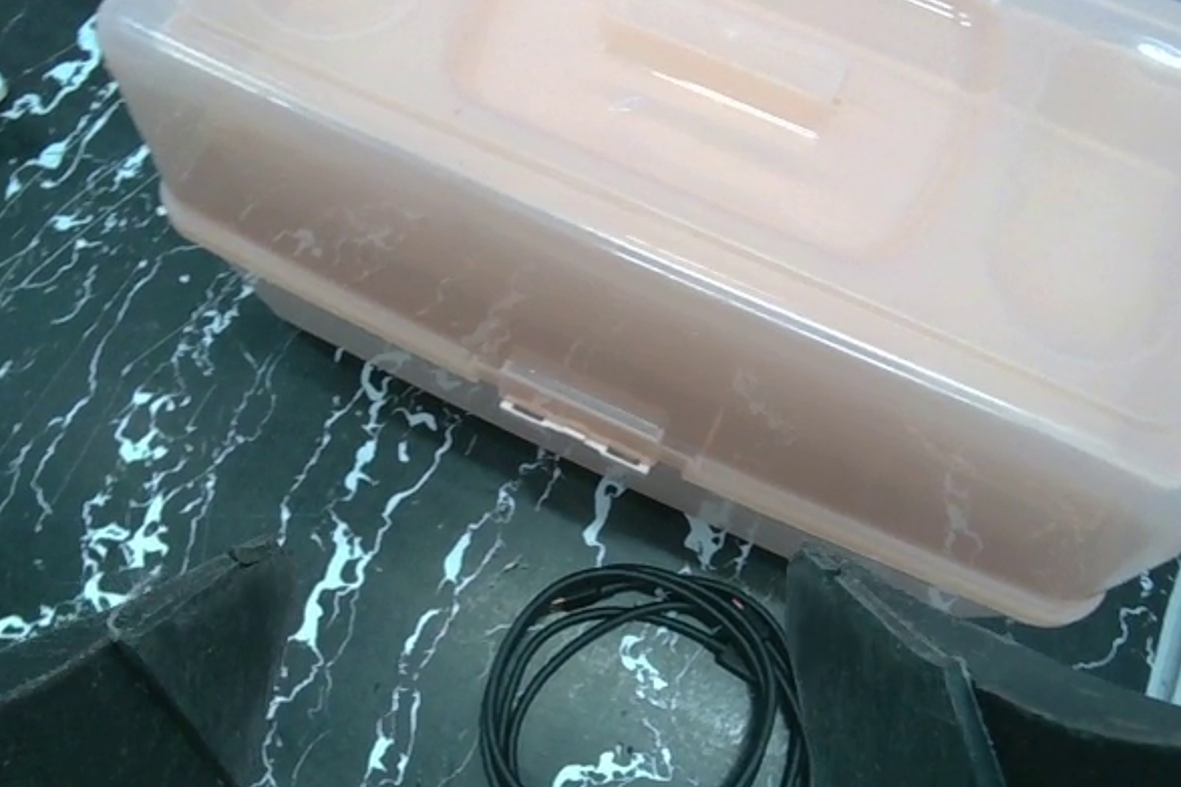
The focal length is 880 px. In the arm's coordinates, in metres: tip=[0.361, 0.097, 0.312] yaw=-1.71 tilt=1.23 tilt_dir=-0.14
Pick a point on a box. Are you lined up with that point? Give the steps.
Box: at (835, 234)
Where the gripper would land, going straight down: (551, 704)
Offset right in the image ≈ 0.091 m
Offset up in the image ≈ 0.123 m
Image right, in the arm's axes = (cos(yaw), sin(yaw)) = (cos(-1.71), sin(-1.71)) = (-0.139, -0.990)
Image up, in the arm's axes = (-sin(yaw), cos(yaw)) = (0.990, -0.139)
Move = offset right × image right + offset up × image up = 0.091 × (-0.139, -0.990) + 0.123 × (0.990, -0.139) = (0.109, -0.107) m
Target = tip + move = (0.361, 0.097) + (0.109, -0.107) = (0.470, -0.010) m
Length of the move = √(0.109² + (-0.107)²) = 0.153 m
Lined up (within 0.02 m)? 0.153 ≥ 0.02, so no
